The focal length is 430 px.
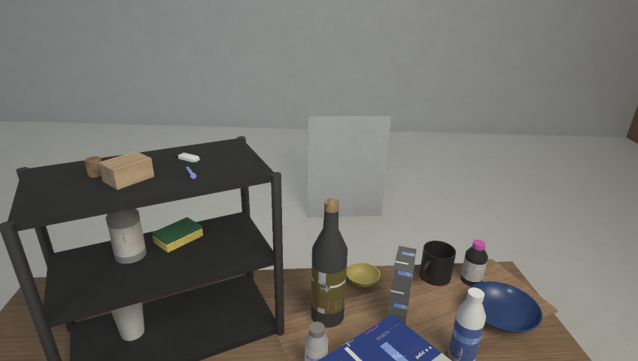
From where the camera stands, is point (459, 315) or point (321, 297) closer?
point (459, 315)

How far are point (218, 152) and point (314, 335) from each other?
0.404 m

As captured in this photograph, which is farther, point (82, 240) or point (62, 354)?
point (82, 240)

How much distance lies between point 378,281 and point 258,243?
1.223 ft

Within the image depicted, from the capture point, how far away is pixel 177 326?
92.8 cm

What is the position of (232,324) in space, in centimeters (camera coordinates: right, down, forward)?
(-19.1, 31.7, 93.7)

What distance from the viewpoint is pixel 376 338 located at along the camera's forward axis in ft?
2.783

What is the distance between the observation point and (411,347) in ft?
2.727

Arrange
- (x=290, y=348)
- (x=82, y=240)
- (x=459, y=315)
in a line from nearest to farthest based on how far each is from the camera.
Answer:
(x=459, y=315), (x=290, y=348), (x=82, y=240)

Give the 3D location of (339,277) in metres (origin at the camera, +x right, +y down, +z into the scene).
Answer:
(0.044, 0.204, 0.900)

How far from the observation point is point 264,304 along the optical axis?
39.24 inches

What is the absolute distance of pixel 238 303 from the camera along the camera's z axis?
997 mm

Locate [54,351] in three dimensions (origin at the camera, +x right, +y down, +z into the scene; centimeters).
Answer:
(-43.8, 28.3, 70.5)

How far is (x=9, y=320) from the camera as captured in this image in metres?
0.955

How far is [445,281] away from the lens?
1086 mm

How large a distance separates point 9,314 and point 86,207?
0.547 meters

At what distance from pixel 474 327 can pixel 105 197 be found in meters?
0.701

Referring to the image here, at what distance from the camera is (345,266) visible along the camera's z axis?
90.6 cm

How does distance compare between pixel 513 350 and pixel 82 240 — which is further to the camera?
pixel 82 240

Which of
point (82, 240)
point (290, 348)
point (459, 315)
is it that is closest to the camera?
point (459, 315)

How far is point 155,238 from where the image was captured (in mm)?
875

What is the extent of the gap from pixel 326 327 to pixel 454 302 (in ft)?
1.064

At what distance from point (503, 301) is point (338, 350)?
1.510 ft
